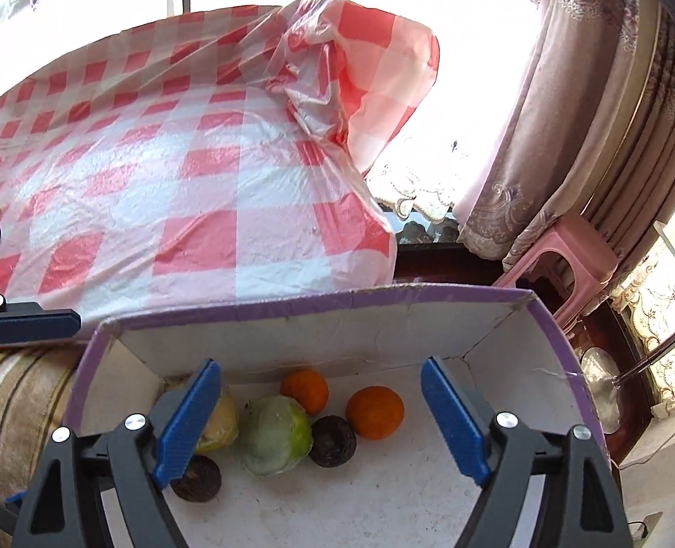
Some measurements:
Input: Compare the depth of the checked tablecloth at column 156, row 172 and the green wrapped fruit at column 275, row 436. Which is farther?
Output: the checked tablecloth
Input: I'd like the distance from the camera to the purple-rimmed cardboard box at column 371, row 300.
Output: 17.3 cm
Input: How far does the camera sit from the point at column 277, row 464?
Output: 16.6 cm
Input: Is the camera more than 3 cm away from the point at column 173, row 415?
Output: yes
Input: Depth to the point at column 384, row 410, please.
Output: 19.9 cm
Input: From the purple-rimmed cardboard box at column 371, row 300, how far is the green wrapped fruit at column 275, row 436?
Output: 11.2 cm
